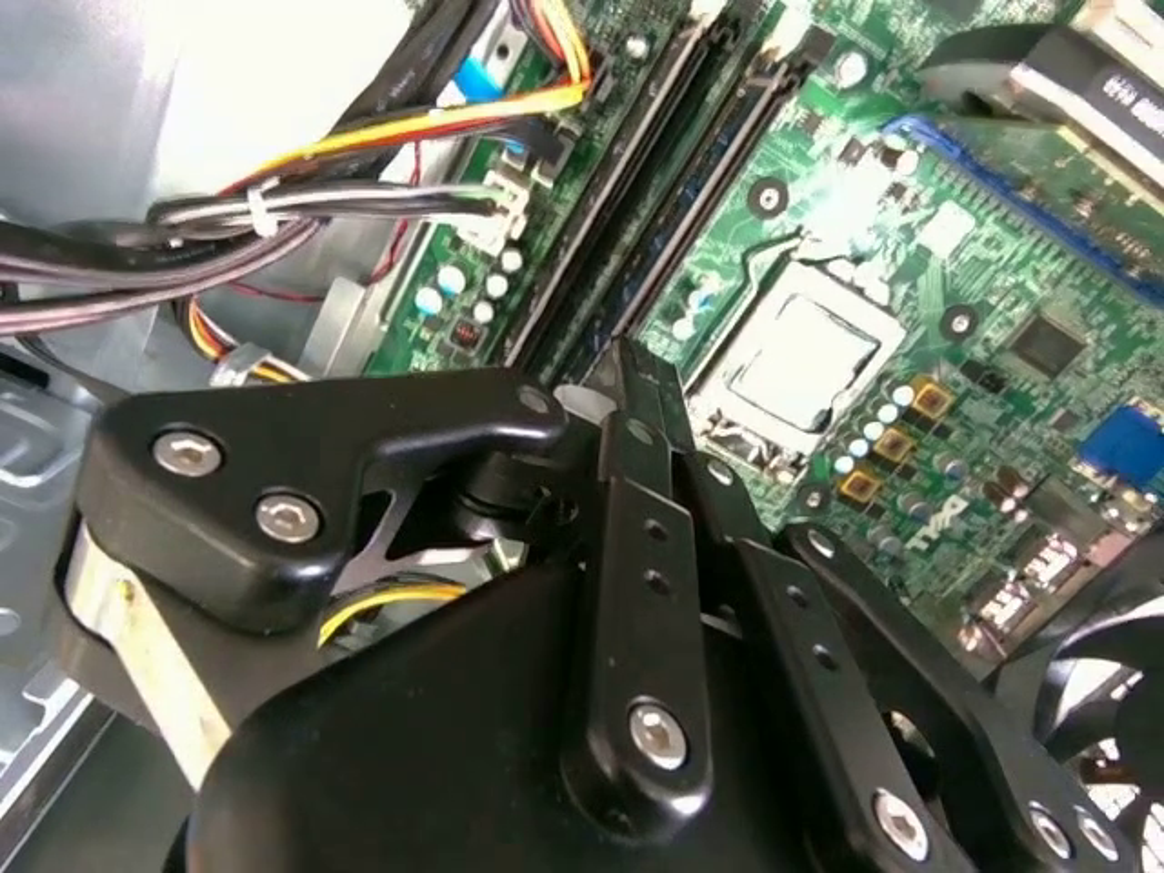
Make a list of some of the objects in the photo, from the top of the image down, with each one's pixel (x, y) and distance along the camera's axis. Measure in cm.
- yellow wire: [555, 99], 16.7 cm
- black cable bundle: [148, 264], 15.5 cm
- green expansion card: [919, 330], 22.9 cm
- blue heatsink: [1128, 446], 23.1 cm
- yellow wire: [431, 592], 23.1 cm
- black cooling fan: [1115, 735], 18.7 cm

